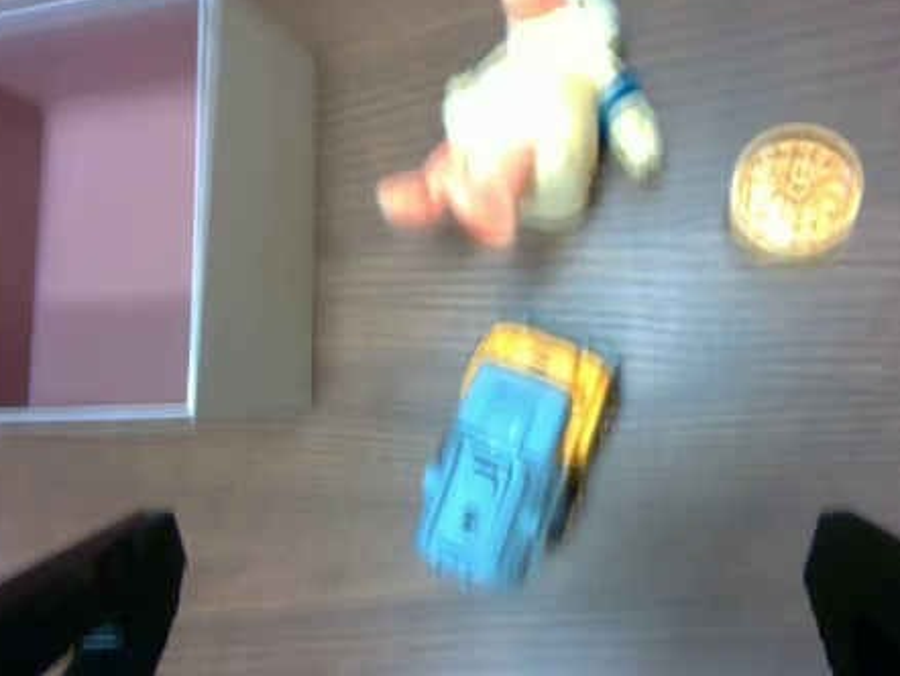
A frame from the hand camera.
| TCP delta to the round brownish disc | right: 12.6 centimetres, up: 0.5 centimetres and forward: 19.4 centimetres |
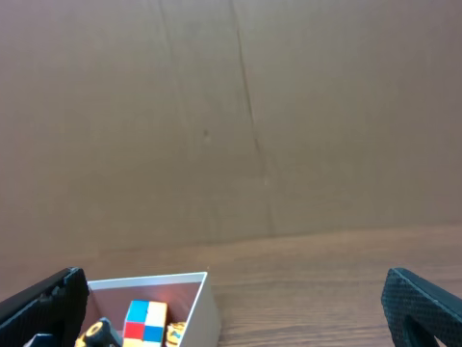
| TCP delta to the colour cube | left: 11.7 centimetres, down: 28.0 centimetres and forward: 22.4 centimetres |
